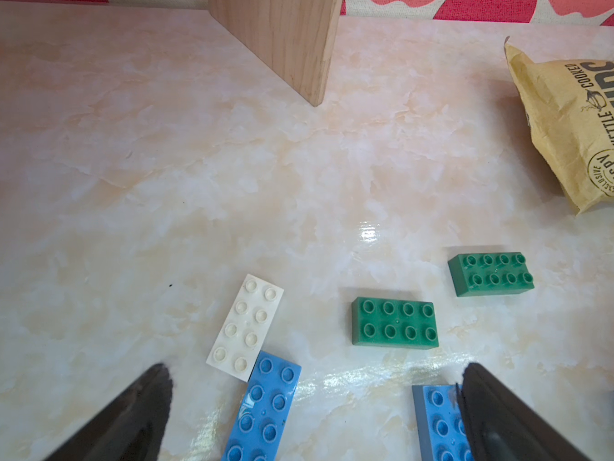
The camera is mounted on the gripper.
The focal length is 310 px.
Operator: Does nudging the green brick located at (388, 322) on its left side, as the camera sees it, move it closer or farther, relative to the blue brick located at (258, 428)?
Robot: farther
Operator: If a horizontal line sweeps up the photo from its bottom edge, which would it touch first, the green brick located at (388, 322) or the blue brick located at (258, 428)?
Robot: the blue brick
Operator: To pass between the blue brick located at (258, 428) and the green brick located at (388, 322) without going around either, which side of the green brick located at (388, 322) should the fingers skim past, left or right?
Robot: left
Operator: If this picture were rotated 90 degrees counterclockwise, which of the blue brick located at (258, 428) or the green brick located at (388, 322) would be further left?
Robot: the green brick
